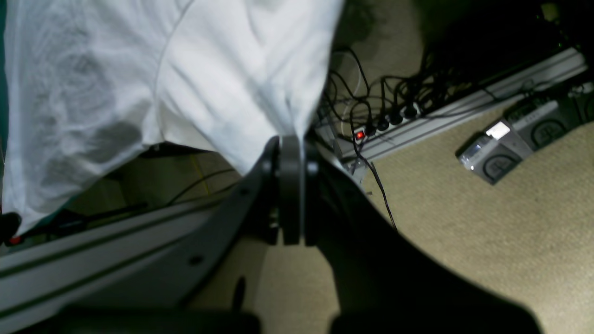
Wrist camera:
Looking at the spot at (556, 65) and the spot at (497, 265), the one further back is the spot at (497, 265).
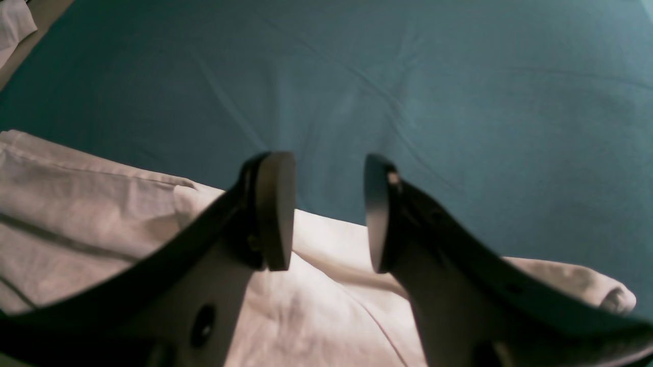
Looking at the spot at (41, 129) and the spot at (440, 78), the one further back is the spot at (41, 129).
